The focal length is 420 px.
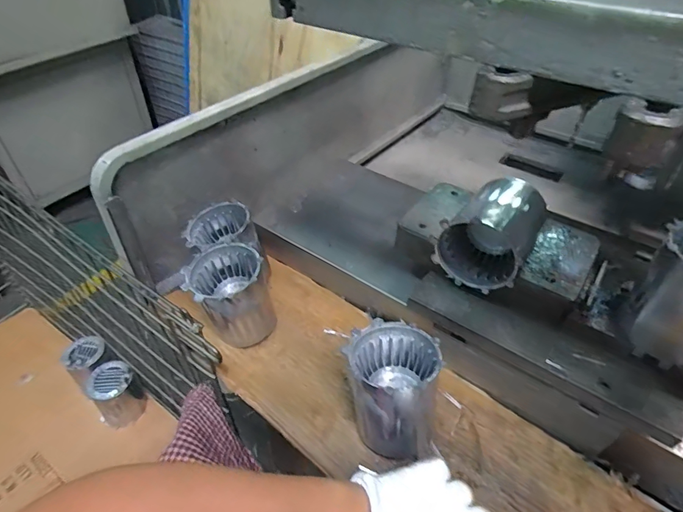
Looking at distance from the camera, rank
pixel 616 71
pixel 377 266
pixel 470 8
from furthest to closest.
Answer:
pixel 377 266
pixel 470 8
pixel 616 71

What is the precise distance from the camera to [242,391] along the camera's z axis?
0.518 m

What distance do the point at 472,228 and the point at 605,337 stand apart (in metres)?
0.180

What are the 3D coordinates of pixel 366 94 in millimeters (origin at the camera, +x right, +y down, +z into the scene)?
(54, -356, 934)

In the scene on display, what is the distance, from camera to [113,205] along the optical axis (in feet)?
1.704

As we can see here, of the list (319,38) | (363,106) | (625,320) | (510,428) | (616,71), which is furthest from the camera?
(319,38)

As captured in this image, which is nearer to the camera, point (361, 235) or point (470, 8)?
point (470, 8)

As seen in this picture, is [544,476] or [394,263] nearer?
[544,476]

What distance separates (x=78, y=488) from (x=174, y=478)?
0.071m

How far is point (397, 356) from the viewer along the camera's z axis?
0.485 meters

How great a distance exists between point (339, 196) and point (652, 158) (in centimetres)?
54.6

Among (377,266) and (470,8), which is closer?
(470,8)

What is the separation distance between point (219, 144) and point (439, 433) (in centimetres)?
48.8

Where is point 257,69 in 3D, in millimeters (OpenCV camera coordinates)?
(-321, -706, 1580)

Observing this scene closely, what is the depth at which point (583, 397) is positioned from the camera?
44.6cm

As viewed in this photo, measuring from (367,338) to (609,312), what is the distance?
262 millimetres

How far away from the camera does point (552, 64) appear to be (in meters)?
0.252

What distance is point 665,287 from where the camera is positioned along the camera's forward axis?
0.419 m

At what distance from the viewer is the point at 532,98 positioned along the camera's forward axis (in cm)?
27.4

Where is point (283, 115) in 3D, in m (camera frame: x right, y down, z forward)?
(-0.100, -0.242, 0.719)

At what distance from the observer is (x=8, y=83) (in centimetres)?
143.9

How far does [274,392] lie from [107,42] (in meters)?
1.875

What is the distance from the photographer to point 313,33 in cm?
144.3
